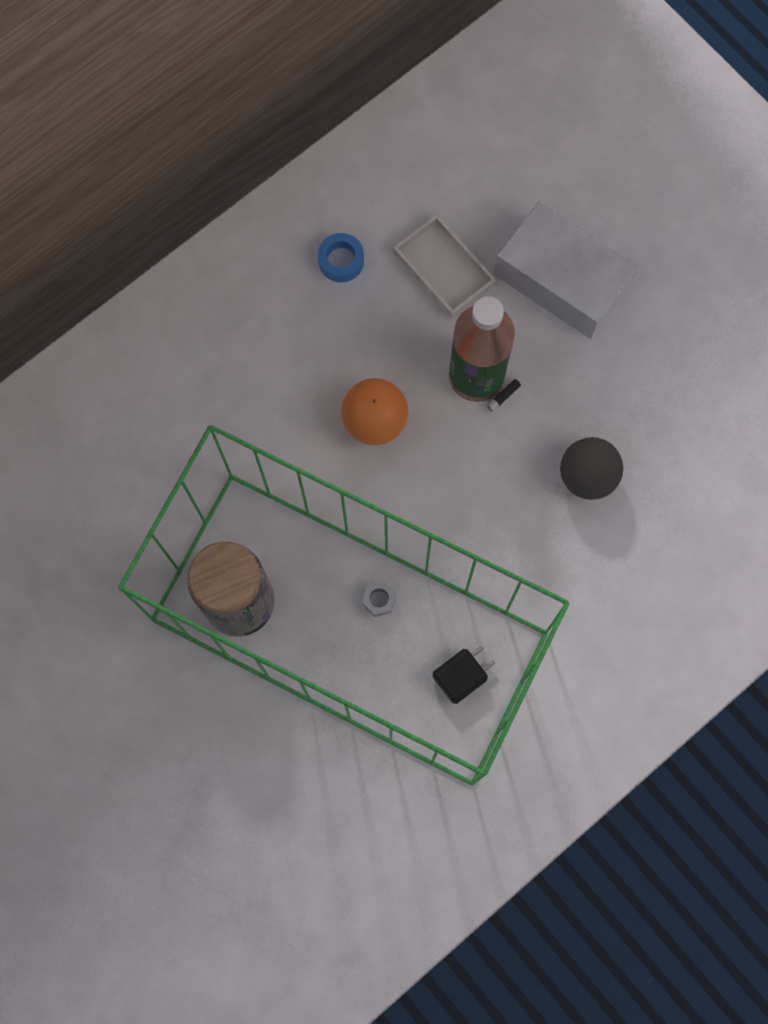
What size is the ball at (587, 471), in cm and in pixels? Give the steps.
Real span ~ 6.5 cm
Edges: (569, 490), (613, 446)
Apparent span = sqrt((613 - 569)**2 + (490 - 446)**2) = 62 px
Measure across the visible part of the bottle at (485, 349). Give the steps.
Real span ~ 5.9 cm
Edges: (453, 342), (509, 355)
Apparent span = sqrt((509 - 453)**2 + (355 - 342)**2) = 57 px
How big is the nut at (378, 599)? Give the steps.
Real span ~ 3.7 cm
Edges: (373, 615), (384, 582)
Apparent span = sqrt((384 - 373)**2 + (615 - 582)**2) = 35 px
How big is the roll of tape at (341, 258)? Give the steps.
Real span ~ 5.6 cm
Edges: (341, 233), (341, 282)
Apparent span = 282 - 233 = 49 px
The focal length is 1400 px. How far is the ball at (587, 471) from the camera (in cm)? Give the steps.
Distance = focal length * real span / apparent span = 1400 * 6.5 / 62 = 146.8 cm
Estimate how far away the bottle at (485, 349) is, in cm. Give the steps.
Distance = focal length * real span / apparent span = 1400 * 5.9 / 57 = 144.9 cm
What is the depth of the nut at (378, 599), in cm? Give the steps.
Distance = focal length * real span / apparent span = 1400 * 3.7 / 35 = 148.0 cm
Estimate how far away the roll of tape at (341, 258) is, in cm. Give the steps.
Distance = focal length * real span / apparent span = 1400 * 5.6 / 49 = 160.0 cm
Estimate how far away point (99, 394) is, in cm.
154.2
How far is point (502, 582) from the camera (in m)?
1.49
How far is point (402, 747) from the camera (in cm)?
144.3
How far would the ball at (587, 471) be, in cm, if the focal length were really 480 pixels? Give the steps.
Distance = focal length * real span / apparent span = 480 * 6.5 / 62 = 50.3 cm
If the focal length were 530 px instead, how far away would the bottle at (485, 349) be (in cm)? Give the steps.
Distance = focal length * real span / apparent span = 530 * 5.9 / 57 = 54.9 cm
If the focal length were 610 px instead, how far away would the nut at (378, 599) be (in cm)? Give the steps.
Distance = focal length * real span / apparent span = 610 * 3.7 / 35 = 64.5 cm
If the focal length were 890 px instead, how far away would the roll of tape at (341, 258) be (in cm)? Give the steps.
Distance = focal length * real span / apparent span = 890 * 5.6 / 49 = 101.7 cm
